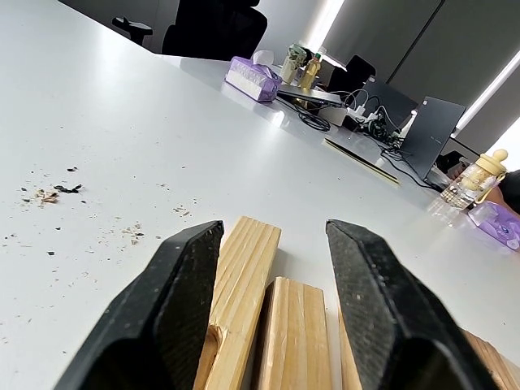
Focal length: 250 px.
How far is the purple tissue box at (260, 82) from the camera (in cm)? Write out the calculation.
Actual size ≈ 12.6 cm
Edges: (229, 69), (277, 90)
Apparent size = √((277 − 229)² + (90 − 69)²) = 52 px
Distance = focal length × actual size ÷ apparent size = 250 × 12.6 ÷ 52 = 60.6 cm
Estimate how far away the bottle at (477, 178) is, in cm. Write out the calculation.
Actual size ≈ 8.3 cm
Edges: (467, 168), (489, 190)
Apparent size = √((489 − 467)² + (190 − 168)²) = 31 px
Distance = focal length × actual size ÷ apparent size = 250 × 8.3 ÷ 31 = 66.9 cm
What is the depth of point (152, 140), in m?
0.24
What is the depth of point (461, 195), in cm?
69.6
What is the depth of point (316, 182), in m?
0.37
